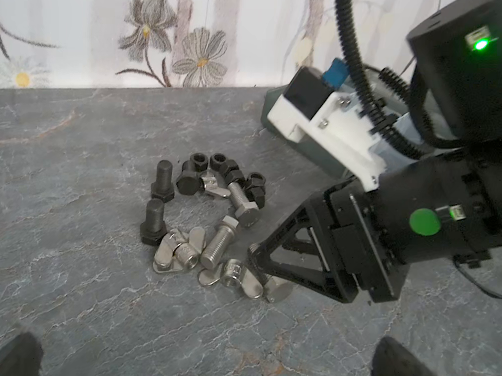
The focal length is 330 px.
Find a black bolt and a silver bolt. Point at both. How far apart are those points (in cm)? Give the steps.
Black bolt: pixel (152, 228), depth ≈ 30.2 cm
Silver bolt: pixel (222, 239), depth ≈ 30.5 cm
Gap across the image ≈ 6.4 cm
Depth gap = 30.5 − 30.2 = 0.3 cm
Total distance = √(gap across the image² + depth gap²) = √(6.4² + 0.3²) = 6.4 cm
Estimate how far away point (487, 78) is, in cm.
15.2
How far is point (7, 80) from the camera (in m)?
0.505
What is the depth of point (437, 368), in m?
0.265
